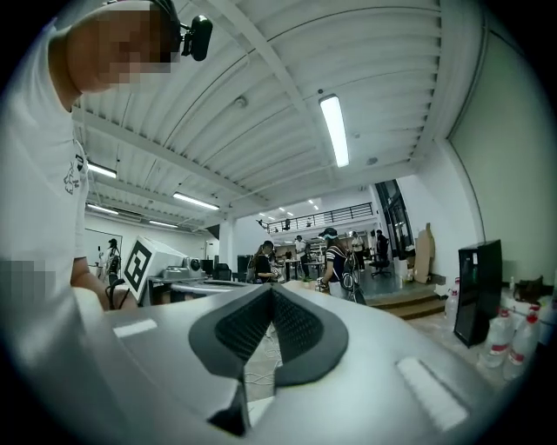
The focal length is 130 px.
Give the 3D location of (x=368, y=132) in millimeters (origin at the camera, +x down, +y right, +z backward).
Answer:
(-1374, 1485, -1589)

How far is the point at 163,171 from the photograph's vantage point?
2185 millimetres

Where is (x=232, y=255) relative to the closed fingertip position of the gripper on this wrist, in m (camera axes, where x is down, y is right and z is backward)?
(1.191, -1.438, -4.286)

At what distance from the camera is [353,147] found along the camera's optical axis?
194.0 cm

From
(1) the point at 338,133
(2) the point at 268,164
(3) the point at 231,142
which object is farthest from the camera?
(2) the point at 268,164

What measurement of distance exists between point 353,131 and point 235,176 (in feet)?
7.722

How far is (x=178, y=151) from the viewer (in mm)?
1781

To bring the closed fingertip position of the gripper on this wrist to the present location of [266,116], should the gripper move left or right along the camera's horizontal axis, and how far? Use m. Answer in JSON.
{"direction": "left", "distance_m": 0.090}

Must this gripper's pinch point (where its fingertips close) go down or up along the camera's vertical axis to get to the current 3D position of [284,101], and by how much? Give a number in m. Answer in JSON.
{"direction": "up", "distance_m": 1.443}

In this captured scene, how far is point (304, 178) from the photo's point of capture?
2.959m

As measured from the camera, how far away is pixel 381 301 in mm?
1897

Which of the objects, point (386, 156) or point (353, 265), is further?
point (386, 156)

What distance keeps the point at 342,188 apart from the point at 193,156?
10.479 feet

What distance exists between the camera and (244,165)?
2.388 m

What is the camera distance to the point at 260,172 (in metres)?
2.633

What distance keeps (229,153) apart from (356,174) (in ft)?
9.071

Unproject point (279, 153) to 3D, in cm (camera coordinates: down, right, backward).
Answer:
(-114.5, 9.5, -213.5)

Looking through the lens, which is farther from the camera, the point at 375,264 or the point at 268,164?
the point at 375,264

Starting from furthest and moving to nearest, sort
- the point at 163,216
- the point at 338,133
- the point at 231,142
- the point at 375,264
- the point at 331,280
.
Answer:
the point at 163,216
the point at 375,264
the point at 231,142
the point at 331,280
the point at 338,133

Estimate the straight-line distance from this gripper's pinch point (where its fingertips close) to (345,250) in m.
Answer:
1.800

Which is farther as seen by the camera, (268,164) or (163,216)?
(163,216)

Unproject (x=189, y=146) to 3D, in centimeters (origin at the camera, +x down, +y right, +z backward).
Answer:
(-117.0, -135.7, -173.3)

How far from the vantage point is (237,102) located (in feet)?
3.843

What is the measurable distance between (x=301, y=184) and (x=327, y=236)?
182.6 cm

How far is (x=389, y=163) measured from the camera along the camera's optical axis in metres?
2.306

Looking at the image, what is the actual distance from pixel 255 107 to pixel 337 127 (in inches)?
39.09

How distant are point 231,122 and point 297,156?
4.099 ft
